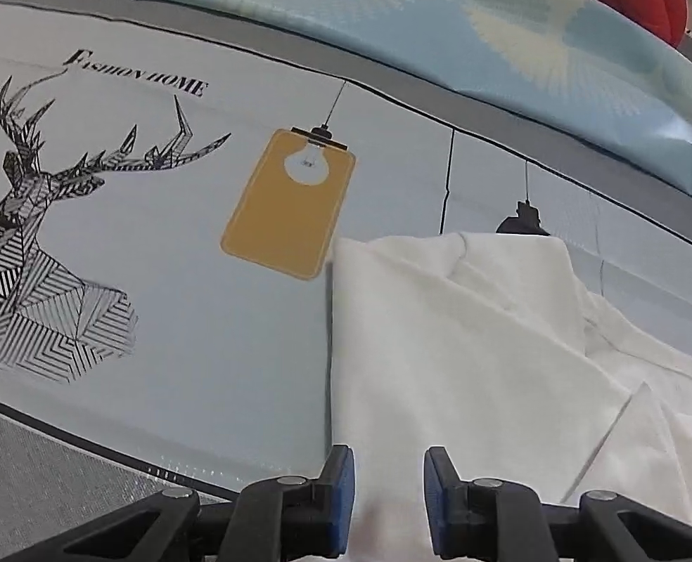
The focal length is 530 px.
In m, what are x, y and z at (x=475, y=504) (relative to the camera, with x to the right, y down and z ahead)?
(0.026, 0.045, 0.097)

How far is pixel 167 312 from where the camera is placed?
0.259 meters

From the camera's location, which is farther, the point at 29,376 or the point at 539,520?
the point at 29,376

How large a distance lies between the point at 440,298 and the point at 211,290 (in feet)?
0.429

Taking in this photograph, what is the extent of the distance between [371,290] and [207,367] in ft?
0.336

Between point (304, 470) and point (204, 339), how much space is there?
8.1 cm

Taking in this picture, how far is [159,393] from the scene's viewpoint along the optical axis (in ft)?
0.773

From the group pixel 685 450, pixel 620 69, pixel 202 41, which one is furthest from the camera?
pixel 620 69

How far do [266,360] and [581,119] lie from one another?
0.392 m

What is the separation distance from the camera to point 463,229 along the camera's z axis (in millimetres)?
348

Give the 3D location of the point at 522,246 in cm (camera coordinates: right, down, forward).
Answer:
(11.0, -2.3, 31.8)

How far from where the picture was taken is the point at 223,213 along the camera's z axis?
303 millimetres

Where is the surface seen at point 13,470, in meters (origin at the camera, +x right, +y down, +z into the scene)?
(-0.155, 0.081, 0.194)

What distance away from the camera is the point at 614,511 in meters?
0.080

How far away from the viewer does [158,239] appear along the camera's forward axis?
0.922 feet

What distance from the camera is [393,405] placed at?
261 mm

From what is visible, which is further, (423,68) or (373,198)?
(423,68)

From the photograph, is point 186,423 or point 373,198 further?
point 373,198

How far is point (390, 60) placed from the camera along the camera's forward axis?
434 mm

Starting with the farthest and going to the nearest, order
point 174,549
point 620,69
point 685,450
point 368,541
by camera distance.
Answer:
point 620,69 → point 685,450 → point 368,541 → point 174,549

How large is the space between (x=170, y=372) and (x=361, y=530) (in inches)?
4.63

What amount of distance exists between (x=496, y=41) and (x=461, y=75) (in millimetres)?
76

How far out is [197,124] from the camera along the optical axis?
33.6 cm
